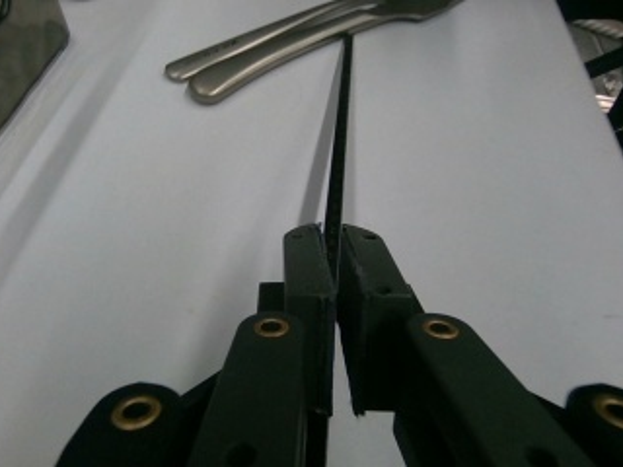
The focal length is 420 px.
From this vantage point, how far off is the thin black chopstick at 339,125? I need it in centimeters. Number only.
18.4
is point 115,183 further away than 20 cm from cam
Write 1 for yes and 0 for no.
0
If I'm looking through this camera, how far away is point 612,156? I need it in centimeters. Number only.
19.7
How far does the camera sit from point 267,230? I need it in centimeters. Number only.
15.1
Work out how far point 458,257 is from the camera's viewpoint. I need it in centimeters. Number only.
15.5
